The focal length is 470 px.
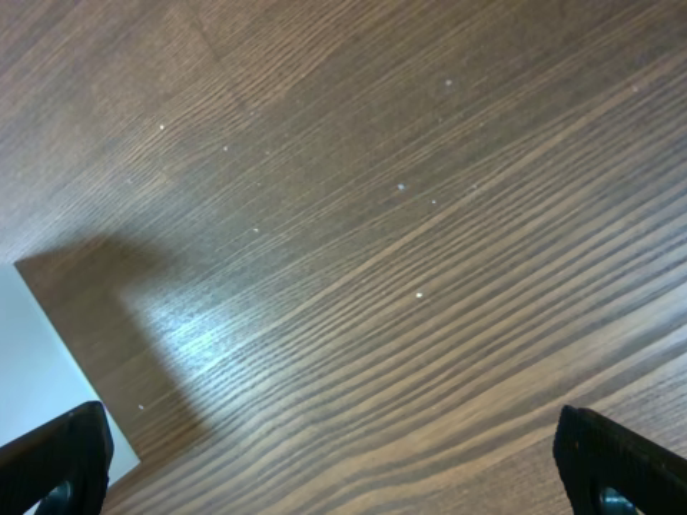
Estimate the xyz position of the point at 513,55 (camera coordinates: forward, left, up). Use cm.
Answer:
(26.6, -9.8, 11.7)

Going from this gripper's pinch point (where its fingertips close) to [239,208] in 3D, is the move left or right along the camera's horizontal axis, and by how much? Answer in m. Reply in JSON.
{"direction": "left", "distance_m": 0.070}

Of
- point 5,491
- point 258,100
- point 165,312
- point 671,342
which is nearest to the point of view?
point 5,491

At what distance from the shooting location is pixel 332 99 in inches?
11.51

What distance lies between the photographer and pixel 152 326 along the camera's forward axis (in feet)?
1.095

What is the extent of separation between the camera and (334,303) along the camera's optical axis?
0.301 meters

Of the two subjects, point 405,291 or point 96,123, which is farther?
point 96,123

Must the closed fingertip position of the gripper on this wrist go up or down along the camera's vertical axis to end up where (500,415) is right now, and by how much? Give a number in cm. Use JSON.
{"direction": "down", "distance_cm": 6.2}

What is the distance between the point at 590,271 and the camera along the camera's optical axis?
0.869ft

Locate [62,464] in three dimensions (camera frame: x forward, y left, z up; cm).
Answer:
(7.6, 4.7, -3.4)

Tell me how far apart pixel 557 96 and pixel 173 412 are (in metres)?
0.326

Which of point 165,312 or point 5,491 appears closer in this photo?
point 5,491

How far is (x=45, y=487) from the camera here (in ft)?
0.237

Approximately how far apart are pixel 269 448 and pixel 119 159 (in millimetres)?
230

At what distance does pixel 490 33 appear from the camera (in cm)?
26.8

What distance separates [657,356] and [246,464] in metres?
0.269

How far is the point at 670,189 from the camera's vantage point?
25.3cm

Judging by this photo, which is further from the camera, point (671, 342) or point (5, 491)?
point (671, 342)

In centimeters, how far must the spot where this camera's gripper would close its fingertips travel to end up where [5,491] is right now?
5.6

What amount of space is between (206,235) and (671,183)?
0.930ft

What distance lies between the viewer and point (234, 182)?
31.1cm

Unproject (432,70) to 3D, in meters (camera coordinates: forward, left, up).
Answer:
(0.277, -0.054, 0.112)

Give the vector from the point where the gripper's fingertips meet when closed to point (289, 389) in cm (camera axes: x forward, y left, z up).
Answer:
(21.8, 3.6, -5.4)

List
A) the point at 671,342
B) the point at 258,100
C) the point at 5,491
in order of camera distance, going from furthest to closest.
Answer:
the point at 258,100 > the point at 671,342 > the point at 5,491

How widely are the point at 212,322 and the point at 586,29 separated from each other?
0.292 meters

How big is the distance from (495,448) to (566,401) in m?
0.051

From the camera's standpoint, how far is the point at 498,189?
27.3cm
